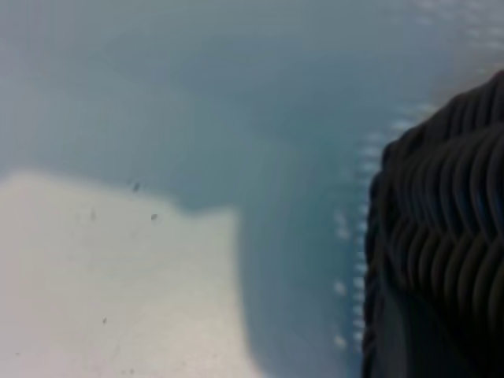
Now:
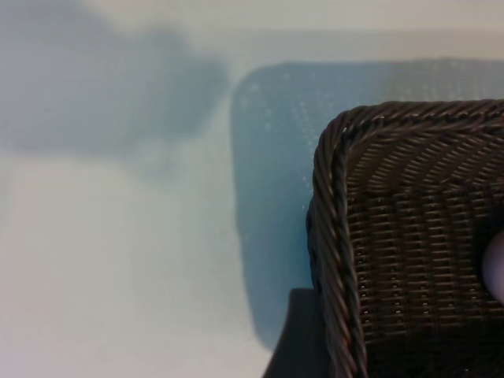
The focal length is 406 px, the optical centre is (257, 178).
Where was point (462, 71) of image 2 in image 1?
out of view
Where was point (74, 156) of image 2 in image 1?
out of view
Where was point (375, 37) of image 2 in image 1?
out of view
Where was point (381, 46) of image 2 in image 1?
out of view
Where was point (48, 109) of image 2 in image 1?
out of view
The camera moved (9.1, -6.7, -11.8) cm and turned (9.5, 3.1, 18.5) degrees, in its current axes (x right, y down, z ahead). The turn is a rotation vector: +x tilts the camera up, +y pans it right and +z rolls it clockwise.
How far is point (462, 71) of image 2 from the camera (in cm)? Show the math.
Same point in image 1: out of view, so can't triangulate
Depth ≈ 18.3 cm
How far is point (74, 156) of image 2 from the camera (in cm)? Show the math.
Same point in image 1: out of view, so can't triangulate
Depth ≈ 15.7 cm
